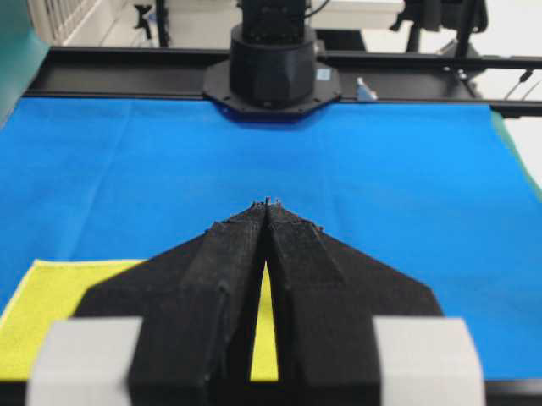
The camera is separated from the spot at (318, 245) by 0.110 metres.
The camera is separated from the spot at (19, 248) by 0.513 metres.
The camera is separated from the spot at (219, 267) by 0.093 metres.
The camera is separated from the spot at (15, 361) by 0.396 metres.
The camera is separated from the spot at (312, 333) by 0.070 metres.
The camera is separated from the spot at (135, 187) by 0.598 metres.
